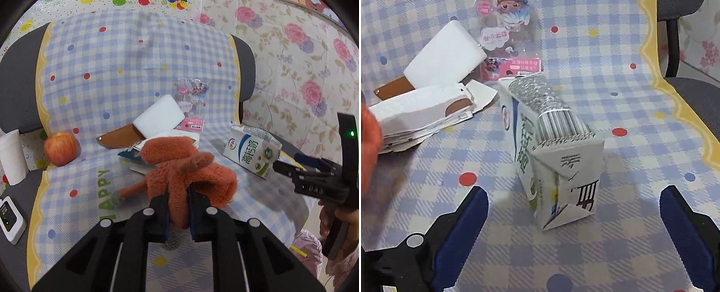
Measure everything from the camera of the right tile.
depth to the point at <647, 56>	0.324 m
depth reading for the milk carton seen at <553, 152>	0.122 m
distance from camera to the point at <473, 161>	0.214 m
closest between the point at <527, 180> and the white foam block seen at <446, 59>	The point at <527, 180>
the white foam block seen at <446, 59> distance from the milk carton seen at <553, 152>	0.239 m
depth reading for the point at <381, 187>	0.194 m
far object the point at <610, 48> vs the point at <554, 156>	The point at <610, 48>
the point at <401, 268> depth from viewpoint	0.060 m
